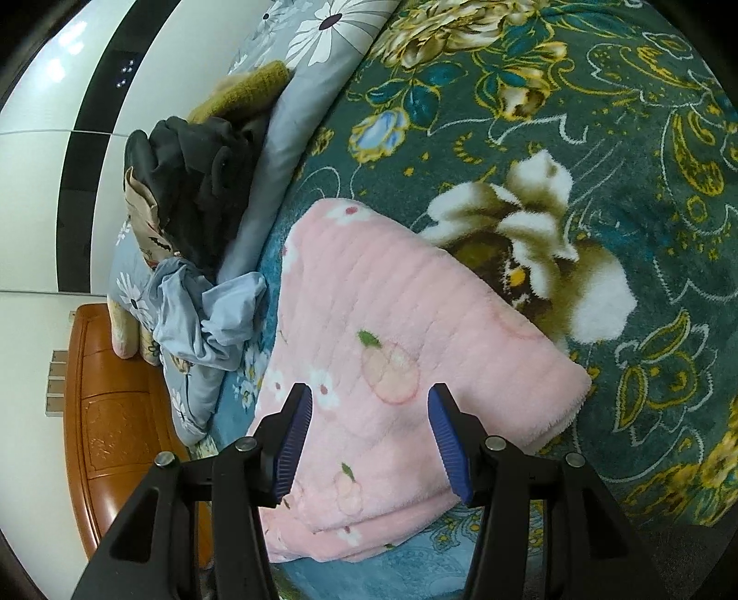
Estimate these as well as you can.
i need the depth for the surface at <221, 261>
41.8 cm

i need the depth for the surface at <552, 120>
12.5 cm

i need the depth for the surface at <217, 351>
40.8 cm

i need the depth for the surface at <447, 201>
18.9 cm

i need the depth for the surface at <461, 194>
18.2 cm

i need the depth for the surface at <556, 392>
10.0 cm

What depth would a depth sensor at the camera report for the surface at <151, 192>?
26.1 cm

